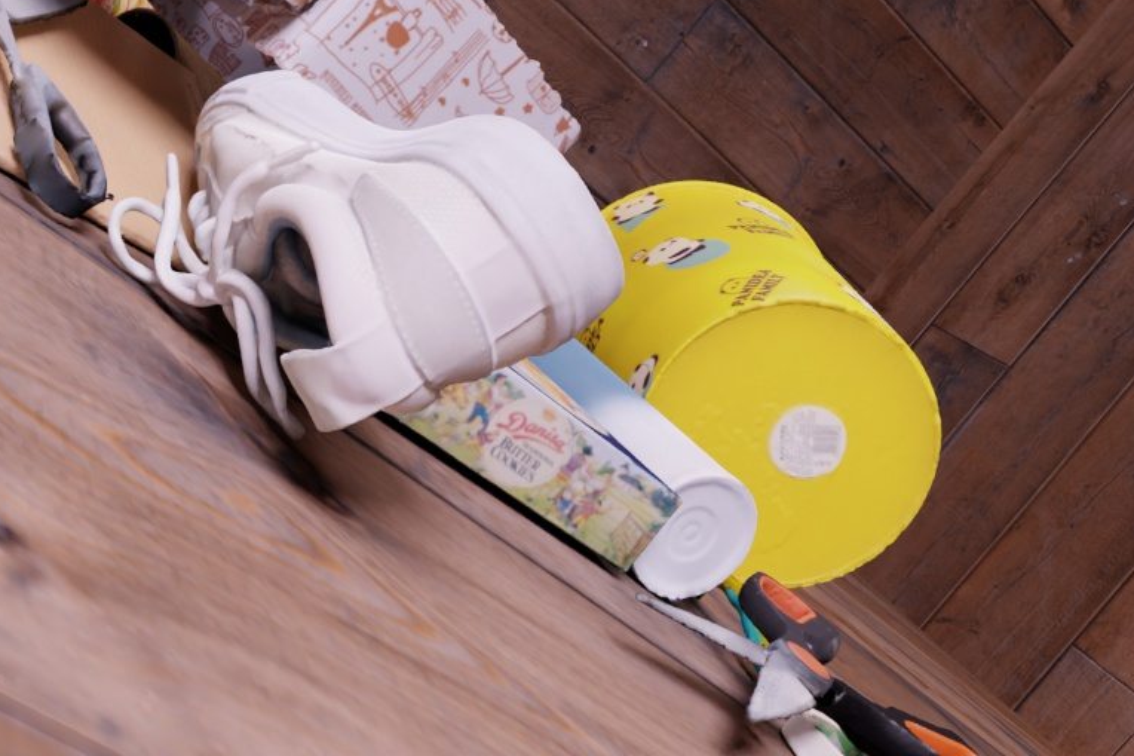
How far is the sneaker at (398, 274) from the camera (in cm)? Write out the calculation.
Opposite edges: (112, 251), (619, 254)
Actual size across the line of sight ≈ 15.8 cm
Size in the image = √((619 - 112)² + (254 - 251)²) = 507 px
Focal length ≈ 1360 px
Distance from the camera = focal length × actual size / size in the image = 1360 × 15.8 / 507 = 42.4 cm
